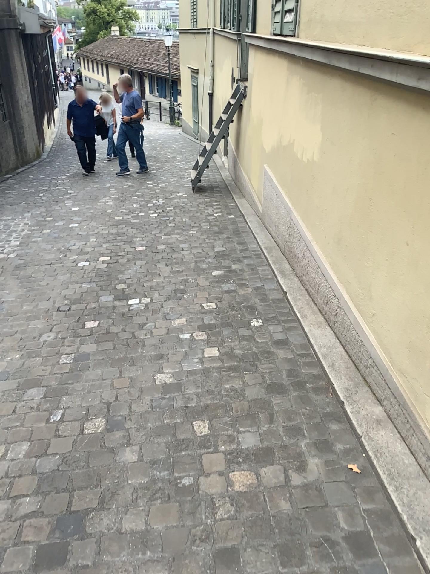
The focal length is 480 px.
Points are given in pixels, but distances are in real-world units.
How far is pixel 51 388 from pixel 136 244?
2.38 m

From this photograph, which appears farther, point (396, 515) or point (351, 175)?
point (351, 175)

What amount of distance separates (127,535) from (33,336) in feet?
5.39

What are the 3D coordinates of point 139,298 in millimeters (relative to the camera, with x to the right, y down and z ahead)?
(-533, 124, 3369)

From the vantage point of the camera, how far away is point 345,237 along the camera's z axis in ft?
8.18

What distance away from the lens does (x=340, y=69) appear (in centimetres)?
243

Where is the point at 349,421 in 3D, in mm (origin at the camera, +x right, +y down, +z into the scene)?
(564, 586, 1984)

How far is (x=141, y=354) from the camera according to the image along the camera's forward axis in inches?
104

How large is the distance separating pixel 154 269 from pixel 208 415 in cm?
200

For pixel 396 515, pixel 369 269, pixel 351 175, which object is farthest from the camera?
pixel 351 175

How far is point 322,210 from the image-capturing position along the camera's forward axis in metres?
2.90

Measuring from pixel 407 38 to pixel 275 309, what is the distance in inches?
68.8

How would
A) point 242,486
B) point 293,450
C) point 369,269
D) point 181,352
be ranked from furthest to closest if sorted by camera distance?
point 181,352 > point 369,269 > point 293,450 > point 242,486

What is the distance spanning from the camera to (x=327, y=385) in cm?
224

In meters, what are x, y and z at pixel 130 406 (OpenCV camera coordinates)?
(-0.39, 0.58, 2.20)

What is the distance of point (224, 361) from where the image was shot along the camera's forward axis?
2537mm

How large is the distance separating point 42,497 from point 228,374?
3.38 ft

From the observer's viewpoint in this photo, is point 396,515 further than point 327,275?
No

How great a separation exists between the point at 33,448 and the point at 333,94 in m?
2.29

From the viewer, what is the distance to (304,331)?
276 cm

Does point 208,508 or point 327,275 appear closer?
point 208,508

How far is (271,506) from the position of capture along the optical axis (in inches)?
64.1

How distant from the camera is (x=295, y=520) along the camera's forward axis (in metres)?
1.57
